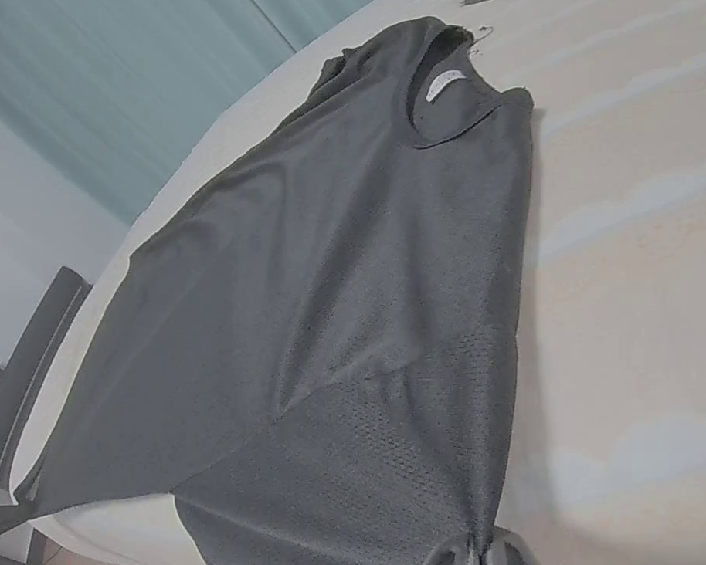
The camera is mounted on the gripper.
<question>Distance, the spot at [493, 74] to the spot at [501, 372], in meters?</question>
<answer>0.221 meters</answer>
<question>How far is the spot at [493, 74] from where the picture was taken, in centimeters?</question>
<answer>24.2 centimeters</answer>
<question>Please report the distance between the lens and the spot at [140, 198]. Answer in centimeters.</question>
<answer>250.8 centimeters</answer>
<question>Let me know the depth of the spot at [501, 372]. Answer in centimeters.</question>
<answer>10.3 centimeters</answer>
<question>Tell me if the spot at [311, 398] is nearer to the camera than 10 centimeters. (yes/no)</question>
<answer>no</answer>
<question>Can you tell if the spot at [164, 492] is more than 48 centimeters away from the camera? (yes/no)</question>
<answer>no</answer>
